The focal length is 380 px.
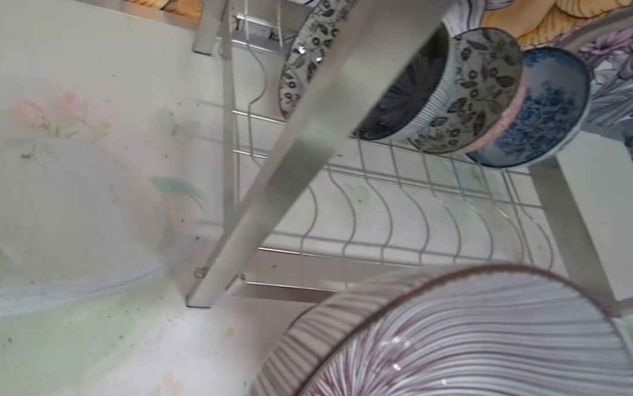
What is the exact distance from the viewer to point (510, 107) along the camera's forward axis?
1.300 ft

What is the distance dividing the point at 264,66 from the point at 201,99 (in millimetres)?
91

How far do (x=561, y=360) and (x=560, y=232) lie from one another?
39.6 cm

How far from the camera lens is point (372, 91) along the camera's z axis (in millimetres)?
132

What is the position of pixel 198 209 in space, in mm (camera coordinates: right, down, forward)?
(-106, 9, 329)

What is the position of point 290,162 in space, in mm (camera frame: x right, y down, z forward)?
(-12, -13, 156)

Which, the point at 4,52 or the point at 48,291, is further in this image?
the point at 4,52

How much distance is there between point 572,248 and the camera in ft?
1.480

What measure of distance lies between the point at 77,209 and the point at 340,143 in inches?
9.32

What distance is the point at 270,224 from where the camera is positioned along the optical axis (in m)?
0.192

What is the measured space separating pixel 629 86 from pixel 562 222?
1.187 feet

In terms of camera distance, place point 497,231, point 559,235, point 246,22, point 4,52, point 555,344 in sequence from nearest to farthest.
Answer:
point 555,344 < point 4,52 < point 246,22 < point 559,235 < point 497,231

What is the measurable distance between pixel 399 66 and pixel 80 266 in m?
0.254

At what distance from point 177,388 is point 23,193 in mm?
186

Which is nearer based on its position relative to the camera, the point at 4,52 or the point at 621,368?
the point at 621,368

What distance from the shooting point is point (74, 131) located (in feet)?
1.005

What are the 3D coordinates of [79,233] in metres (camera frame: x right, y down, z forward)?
(-0.186, 0.025, 0.269)

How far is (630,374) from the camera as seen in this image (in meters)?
0.113

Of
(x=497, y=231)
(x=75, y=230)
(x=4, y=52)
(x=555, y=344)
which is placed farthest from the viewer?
(x=497, y=231)

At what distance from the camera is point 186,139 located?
0.357m

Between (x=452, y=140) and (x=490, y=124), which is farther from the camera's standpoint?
(x=452, y=140)

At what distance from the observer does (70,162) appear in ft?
0.958

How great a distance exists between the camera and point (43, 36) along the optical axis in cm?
33.5
